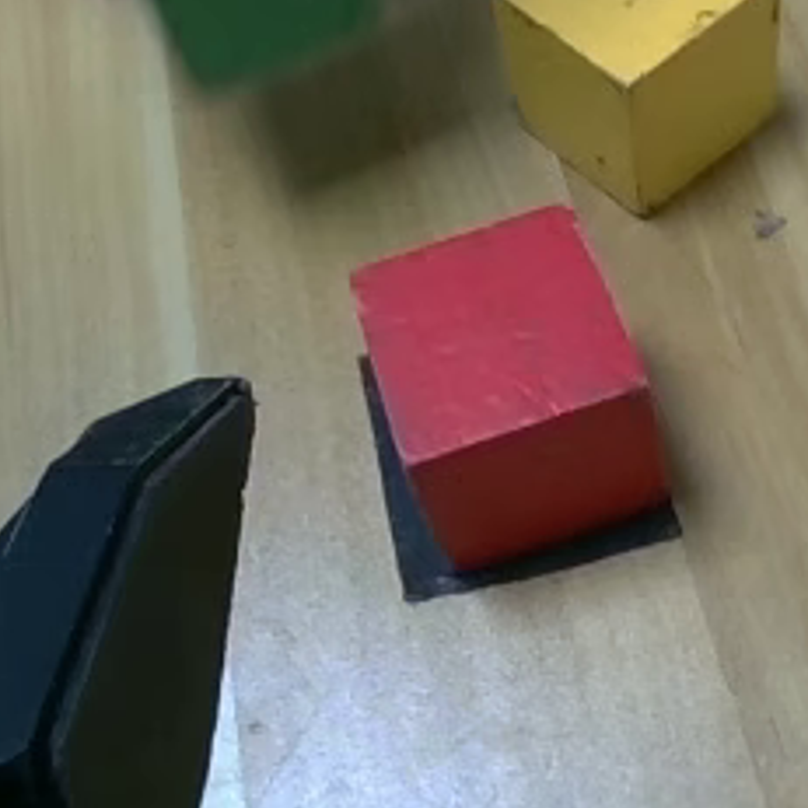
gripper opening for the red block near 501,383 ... 4 cm
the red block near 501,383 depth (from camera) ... 21 cm
